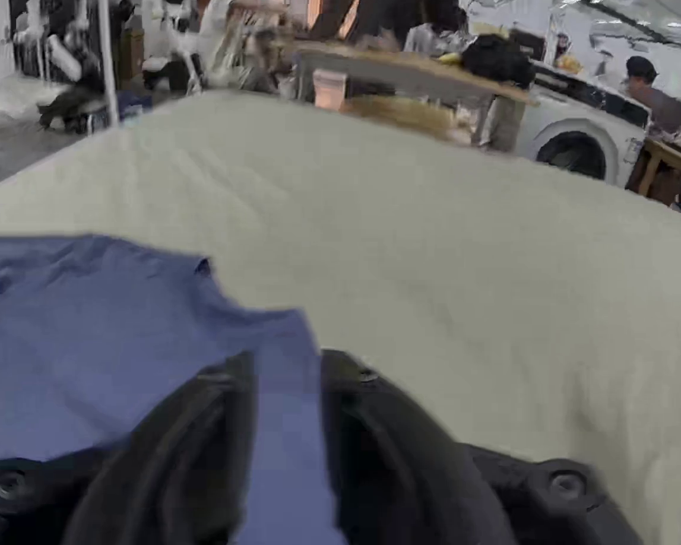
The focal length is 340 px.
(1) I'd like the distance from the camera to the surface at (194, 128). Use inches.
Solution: about 19.5 inches
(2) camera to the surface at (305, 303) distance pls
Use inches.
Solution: about 12.2 inches
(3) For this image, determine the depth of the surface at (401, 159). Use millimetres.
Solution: about 546 millimetres
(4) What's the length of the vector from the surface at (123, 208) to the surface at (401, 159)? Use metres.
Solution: about 0.434 metres
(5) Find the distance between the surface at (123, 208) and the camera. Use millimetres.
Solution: about 332 millimetres
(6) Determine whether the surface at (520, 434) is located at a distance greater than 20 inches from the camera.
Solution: no
